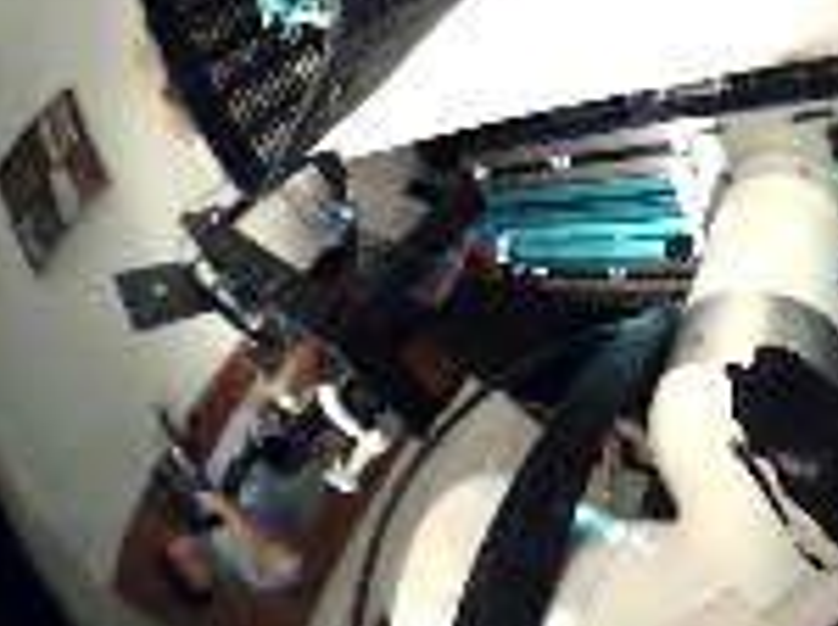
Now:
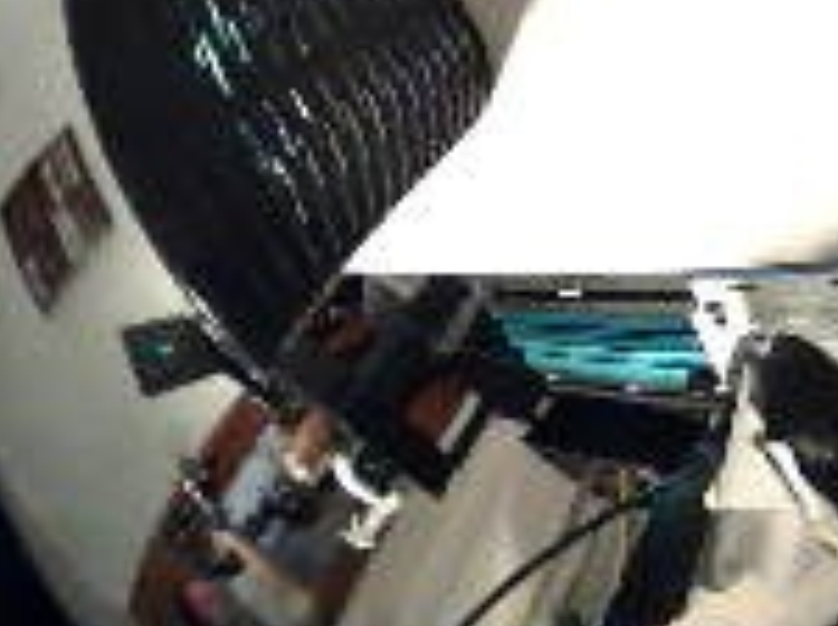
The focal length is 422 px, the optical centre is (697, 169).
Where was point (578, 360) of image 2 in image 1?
[566, 242]
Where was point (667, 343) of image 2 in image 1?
[648, 210]
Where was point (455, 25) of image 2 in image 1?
out of view
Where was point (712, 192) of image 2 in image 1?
[683, 4]
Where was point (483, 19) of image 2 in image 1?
out of view
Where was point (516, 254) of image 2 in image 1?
[520, 92]
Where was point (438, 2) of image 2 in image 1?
out of view
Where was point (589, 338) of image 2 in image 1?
[577, 212]
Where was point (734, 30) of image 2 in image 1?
out of view
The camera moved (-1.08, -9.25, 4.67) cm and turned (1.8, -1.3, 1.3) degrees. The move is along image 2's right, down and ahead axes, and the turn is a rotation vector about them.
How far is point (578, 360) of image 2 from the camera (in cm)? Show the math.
Match in image 1: (566, 242)
Lens distortion: too large to triangulate
Estimated depth ≈ 38.3 cm
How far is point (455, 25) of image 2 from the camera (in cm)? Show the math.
Match in image 1: out of view, so can't triangulate
Estimated depth ≈ 14.7 cm
